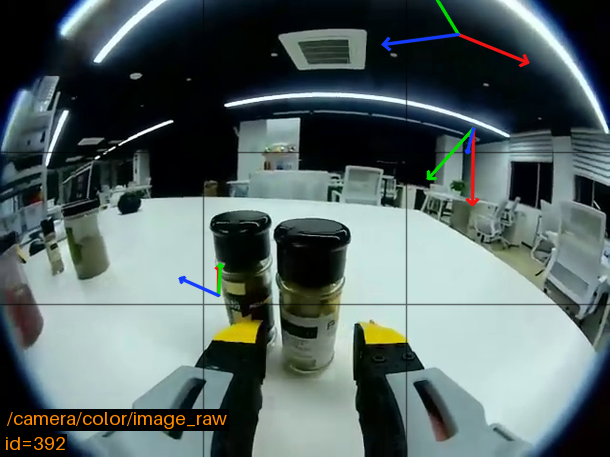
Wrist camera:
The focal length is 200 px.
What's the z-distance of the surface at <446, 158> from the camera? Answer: About 4.40 m
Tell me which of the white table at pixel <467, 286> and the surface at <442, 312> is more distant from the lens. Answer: The white table at pixel <467, 286>
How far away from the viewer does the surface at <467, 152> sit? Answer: About 4.17 m
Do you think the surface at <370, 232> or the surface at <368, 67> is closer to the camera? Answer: The surface at <370, 232>
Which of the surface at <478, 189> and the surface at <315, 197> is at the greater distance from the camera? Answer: The surface at <478, 189>
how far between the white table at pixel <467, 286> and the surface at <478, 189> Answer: About 5.68 m
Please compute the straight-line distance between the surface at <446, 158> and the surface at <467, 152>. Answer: About 0.83 m
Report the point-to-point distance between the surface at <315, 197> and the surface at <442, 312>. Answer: About 0.91 m
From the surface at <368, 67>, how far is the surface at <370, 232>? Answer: About 2.86 m
